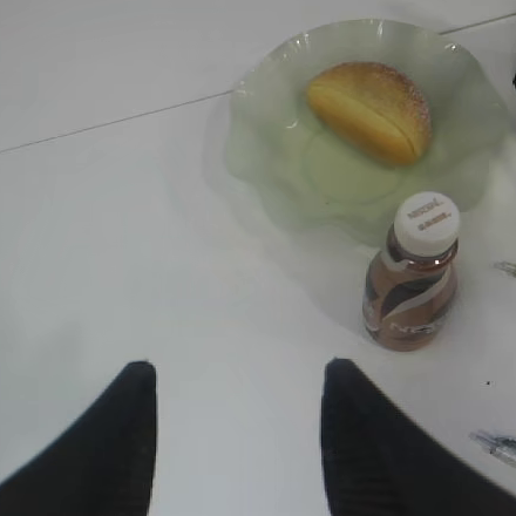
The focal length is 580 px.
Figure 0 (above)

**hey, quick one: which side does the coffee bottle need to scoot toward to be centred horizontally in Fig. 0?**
left

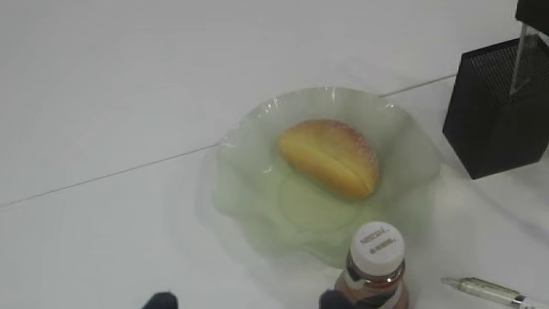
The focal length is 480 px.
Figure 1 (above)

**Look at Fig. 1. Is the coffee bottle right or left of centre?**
right

